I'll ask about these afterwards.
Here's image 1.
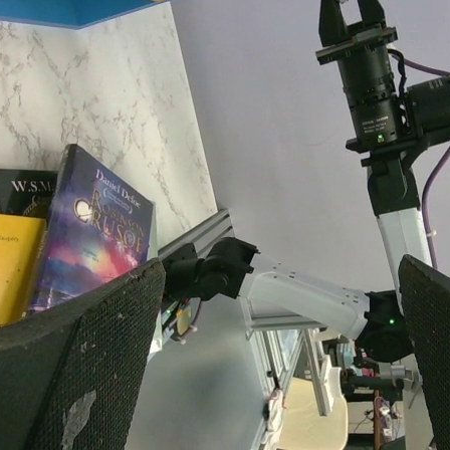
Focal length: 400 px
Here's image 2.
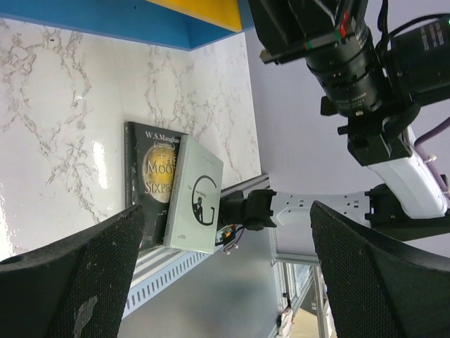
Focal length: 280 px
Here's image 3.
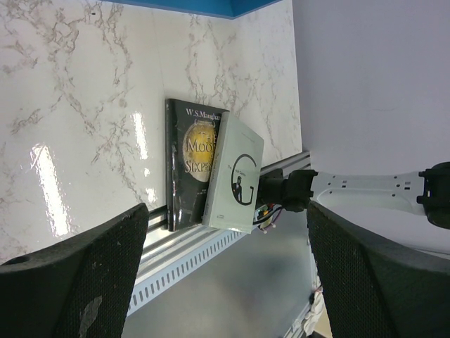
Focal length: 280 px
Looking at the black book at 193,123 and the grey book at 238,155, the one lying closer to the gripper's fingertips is the black book.
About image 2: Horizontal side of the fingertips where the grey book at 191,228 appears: left
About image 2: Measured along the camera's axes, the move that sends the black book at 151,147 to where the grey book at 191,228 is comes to 64 millimeters right, 153 millimeters down and 45 millimeters forward.
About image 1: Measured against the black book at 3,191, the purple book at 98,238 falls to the right in the image.
